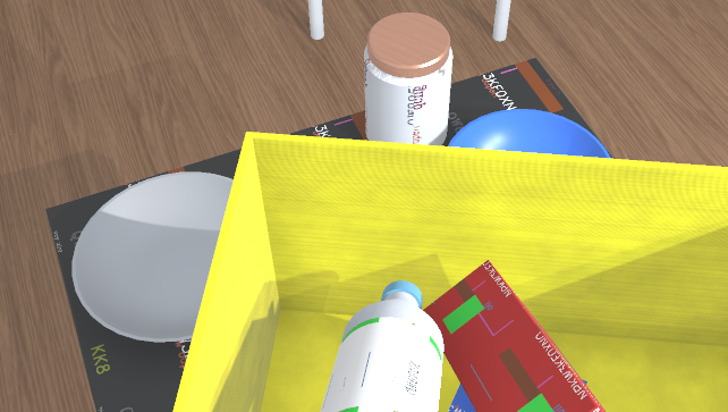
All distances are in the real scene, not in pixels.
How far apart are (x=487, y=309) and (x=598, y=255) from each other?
0.112 meters

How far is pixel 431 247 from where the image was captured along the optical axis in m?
0.697

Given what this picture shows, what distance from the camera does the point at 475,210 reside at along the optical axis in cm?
65.5

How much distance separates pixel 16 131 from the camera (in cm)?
177.7

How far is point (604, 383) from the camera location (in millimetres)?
744

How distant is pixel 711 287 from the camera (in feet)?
2.288

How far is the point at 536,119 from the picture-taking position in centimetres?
88.2

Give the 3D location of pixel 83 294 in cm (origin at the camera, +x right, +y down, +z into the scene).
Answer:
(-23.1, 7.3, 77.2)

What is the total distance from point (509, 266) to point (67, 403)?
95.0cm

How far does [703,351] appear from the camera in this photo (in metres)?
0.759

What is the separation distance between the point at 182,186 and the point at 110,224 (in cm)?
7.1

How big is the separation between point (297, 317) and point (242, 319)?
15.5 centimetres

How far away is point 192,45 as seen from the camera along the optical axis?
6.286 feet

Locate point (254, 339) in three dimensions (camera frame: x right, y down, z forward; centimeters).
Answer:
(-8.0, 9.8, 68.6)

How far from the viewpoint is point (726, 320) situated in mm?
731

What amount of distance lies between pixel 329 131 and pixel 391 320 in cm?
37.2

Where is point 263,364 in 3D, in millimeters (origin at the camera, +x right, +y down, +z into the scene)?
(-78, 124, 732)
